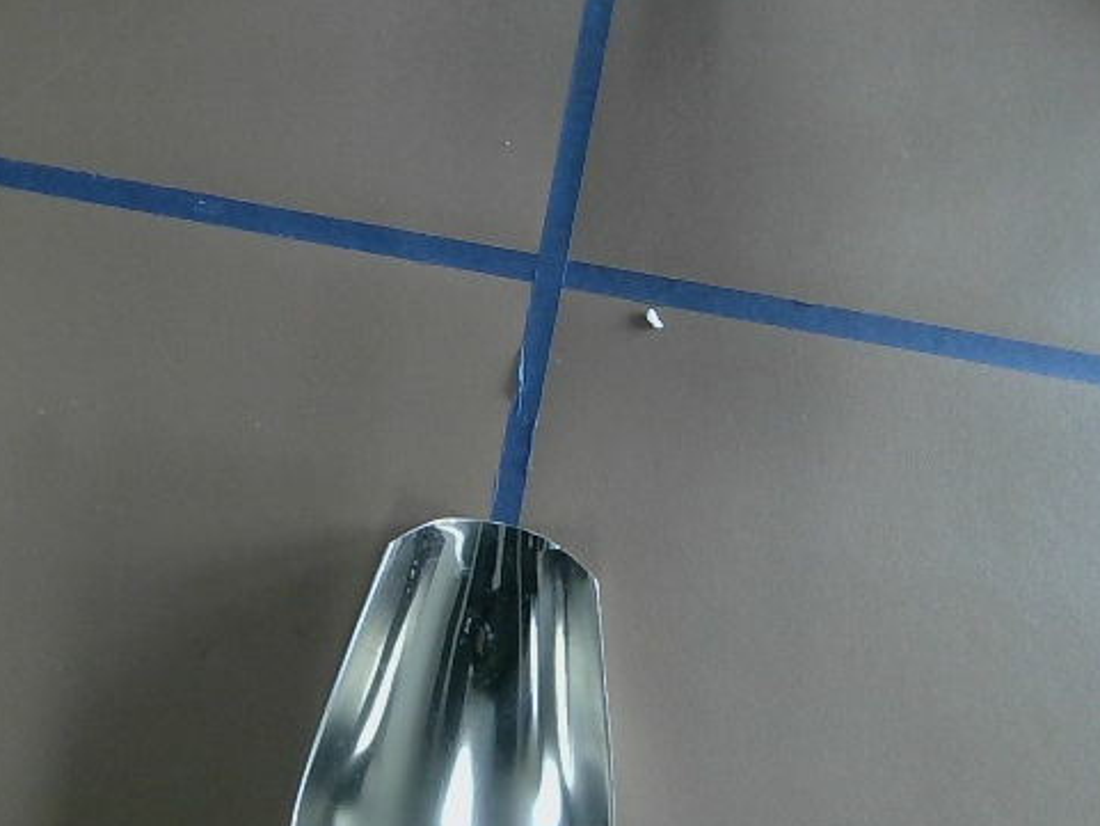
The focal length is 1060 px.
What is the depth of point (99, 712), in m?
0.358
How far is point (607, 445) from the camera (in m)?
0.364
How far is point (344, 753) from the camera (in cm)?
33.1
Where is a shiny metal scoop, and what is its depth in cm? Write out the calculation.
Position in the image: (453, 811)
Edges: (307, 766), (609, 766)
Size in the image = 609 - 307 = 302 px
True size ≈ 9.7 cm
Distance = focal length × true size / size in the image = 1060 × 9.7 / 302 = 34.0 cm
